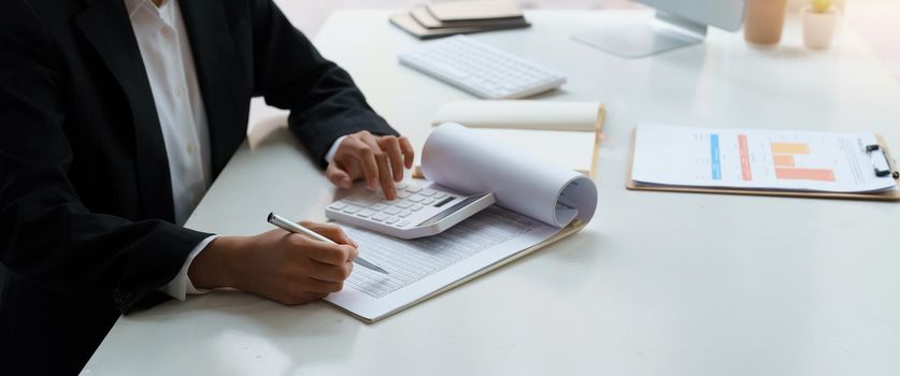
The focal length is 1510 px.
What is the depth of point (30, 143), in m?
1.337
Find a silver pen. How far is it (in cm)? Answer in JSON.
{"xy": [317, 237], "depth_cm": 130.4}
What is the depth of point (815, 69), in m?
1.865
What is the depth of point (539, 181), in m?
1.400
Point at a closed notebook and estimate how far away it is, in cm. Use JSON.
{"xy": [440, 32], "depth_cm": 204.0}
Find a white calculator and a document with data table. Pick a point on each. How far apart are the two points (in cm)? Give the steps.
White calculator: pixel (409, 210), depth ≈ 144.0 cm
Document with data table: pixel (474, 237), depth ≈ 139.3 cm
Offset in the image plane ≈ 6.7 cm
Depth offset = 144.0 - 139.3 = 4.7 cm
Distance = sqrt(offset in the image plane^2 + depth offset^2) = sqrt(6.7^2 + 4.7^2) = 8.2 cm
